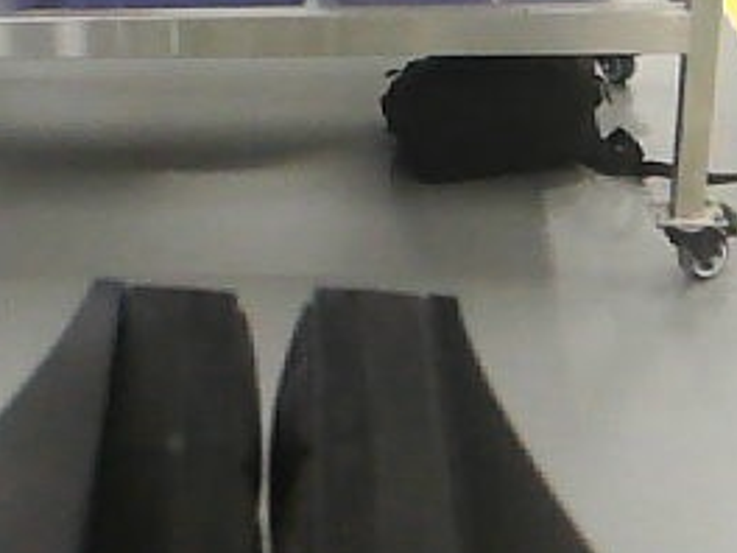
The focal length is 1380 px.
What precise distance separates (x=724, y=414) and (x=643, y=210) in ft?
1.53

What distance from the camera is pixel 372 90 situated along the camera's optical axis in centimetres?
241.5

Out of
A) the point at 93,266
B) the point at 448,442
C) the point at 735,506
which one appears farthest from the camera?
the point at 93,266

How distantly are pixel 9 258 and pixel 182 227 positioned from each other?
254 mm

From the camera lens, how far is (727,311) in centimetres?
184.6

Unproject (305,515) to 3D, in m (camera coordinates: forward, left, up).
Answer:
(0.085, 0.004, -0.014)

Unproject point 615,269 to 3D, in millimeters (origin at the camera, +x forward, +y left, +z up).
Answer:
(1925, -332, 13)

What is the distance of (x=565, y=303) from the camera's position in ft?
6.06

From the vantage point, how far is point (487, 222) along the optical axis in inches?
79.83

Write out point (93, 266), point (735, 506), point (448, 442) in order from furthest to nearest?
1. point (93, 266)
2. point (735, 506)
3. point (448, 442)

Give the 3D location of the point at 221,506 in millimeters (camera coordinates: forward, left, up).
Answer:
(87, 9, -14)

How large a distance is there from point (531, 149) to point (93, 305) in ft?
6.76

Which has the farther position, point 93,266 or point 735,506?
point 93,266

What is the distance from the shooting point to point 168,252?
1956mm

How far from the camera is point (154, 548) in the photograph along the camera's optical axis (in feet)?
0.27

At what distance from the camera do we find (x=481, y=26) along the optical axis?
173.5cm

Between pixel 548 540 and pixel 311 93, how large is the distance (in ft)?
7.70

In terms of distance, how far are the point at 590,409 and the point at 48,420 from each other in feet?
5.26

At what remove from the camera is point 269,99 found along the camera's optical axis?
2389mm

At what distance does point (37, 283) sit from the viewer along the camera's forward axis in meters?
1.89

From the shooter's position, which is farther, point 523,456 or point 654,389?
point 654,389
